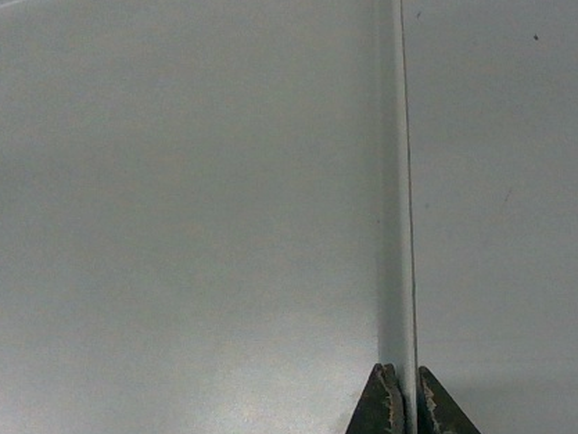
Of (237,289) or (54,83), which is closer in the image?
(237,289)

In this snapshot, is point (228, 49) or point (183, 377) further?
point (228, 49)

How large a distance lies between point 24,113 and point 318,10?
10.2 centimetres

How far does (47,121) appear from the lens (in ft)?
0.607

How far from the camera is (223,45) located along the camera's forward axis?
16.9cm

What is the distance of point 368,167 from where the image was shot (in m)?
0.133

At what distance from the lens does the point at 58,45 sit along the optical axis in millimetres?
202

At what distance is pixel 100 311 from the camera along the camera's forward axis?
139 mm

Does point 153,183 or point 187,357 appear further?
point 153,183

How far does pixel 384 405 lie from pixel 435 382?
0.41 inches

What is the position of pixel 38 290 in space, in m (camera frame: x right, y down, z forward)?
(-0.065, 0.019, 0.150)

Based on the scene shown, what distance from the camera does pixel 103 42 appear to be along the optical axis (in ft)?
0.633

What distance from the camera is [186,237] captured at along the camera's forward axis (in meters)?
0.139

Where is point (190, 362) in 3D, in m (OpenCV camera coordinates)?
(-0.021, 0.032, 0.122)

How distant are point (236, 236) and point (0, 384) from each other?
0.226 ft

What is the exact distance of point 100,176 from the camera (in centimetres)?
16.3

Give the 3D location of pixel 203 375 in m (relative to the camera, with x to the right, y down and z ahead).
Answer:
(-0.018, 0.034, 0.119)

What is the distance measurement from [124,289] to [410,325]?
7.2 cm

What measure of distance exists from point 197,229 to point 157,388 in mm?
39

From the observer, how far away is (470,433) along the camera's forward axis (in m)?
0.074

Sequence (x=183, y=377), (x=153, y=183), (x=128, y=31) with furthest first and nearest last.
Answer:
(x=128, y=31)
(x=153, y=183)
(x=183, y=377)

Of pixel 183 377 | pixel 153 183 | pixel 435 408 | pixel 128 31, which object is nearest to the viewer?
pixel 435 408
